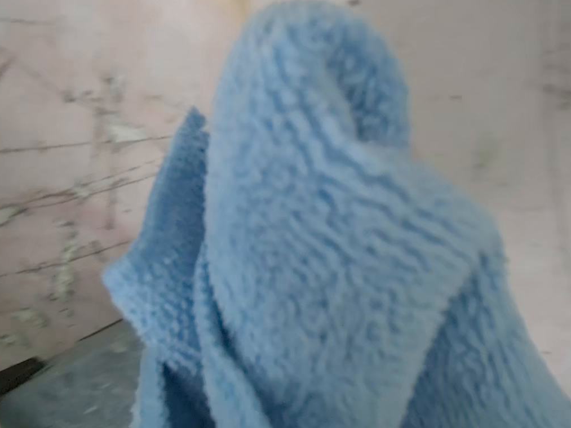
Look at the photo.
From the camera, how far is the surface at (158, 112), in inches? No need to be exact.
5 in

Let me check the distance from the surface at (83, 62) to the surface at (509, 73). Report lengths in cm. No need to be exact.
14 cm

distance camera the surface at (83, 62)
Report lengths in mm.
133 mm

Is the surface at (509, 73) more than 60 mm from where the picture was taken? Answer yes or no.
yes

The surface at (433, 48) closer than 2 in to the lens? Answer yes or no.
no

